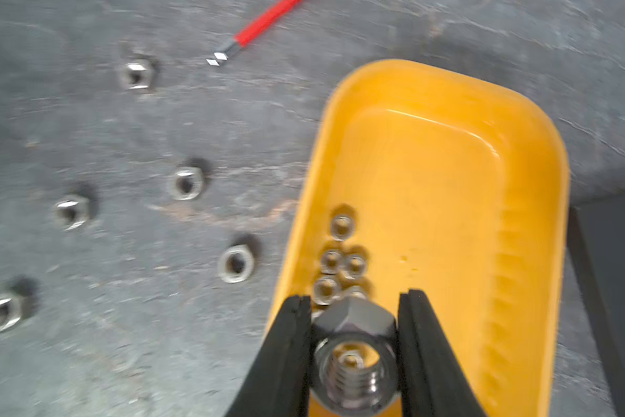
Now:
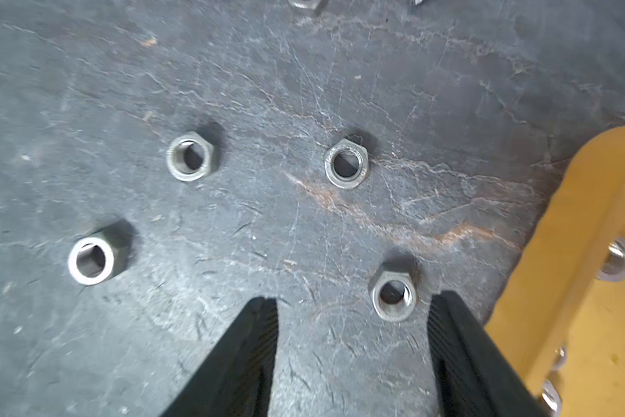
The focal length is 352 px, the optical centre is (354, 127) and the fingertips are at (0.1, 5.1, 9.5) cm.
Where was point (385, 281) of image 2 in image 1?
[228, 256]
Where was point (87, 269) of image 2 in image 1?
out of view
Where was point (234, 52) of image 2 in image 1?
[96, 132]
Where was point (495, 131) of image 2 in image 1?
[290, 131]
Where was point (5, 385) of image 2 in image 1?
out of view
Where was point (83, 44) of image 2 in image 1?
out of view
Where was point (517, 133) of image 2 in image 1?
[306, 128]
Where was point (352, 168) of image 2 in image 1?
[189, 185]
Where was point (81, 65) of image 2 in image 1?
out of view
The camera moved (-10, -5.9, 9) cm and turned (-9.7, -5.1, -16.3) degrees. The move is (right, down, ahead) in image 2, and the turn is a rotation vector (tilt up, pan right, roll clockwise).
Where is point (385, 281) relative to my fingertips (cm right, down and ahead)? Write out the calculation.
Same point in image 1: (228, 256)
Lens distortion: small
Without the rotation = (228, 256) rotated by (9.7, 5.1, 16.3) degrees = (245, 157)
Disparity in x = 245 - 385 = -140 px
Pixels from centre = 245 - 354 = -109 px
Depth = (focal length × move right - pixels from centre × move ahead) / disparity = (352 × (-10) - (-109) × 9) / (-140) = (-3520 - (-981)) / (-140) = -2539 / (-140) = 18.1 cm
Right of the camera ≈ 1.6 cm
Down from the camera ≈ 7.4 cm
Offset = (right, down, depth) - fingertips = (1.6, 7.4, 18.1) - (0.1, 5.1, 9.5) = (1.5, 2.3, 8.6) cm
Between the fingers? no
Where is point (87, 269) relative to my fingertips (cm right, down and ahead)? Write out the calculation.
Same point in image 1: out of view, so can't triangulate
Estimated depth ≈ 18.6 cm
Right of the camera ≈ -14.1 cm
Down from the camera ≈ 7.0 cm
Offset = (right, down, depth) - fingertips = (-14.1, 7.0, 18.6) - (0.1, 5.1, 9.5) = (-14.2, 1.9, 9.1) cm
Between the fingers? no
